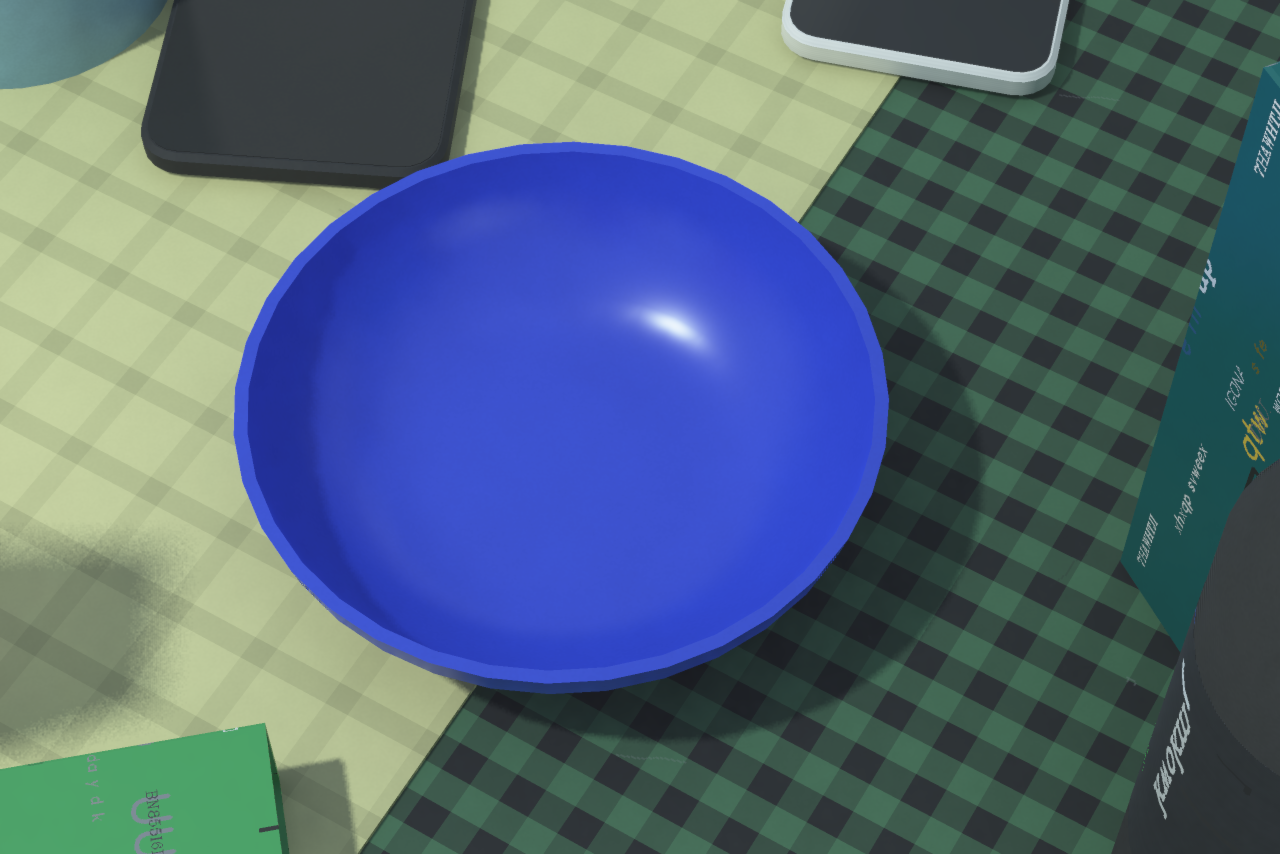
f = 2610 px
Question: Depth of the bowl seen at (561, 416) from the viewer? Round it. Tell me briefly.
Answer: The bowl seen at (561, 416) sits about 0.61 metres away.

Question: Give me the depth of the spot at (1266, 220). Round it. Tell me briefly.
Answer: It's about 0.47 metres away.

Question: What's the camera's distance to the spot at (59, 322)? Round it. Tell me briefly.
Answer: Somewhere near 0.63 metres.

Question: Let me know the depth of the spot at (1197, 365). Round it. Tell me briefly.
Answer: The depth is 0.52 metres.

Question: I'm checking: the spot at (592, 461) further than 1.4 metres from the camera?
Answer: no

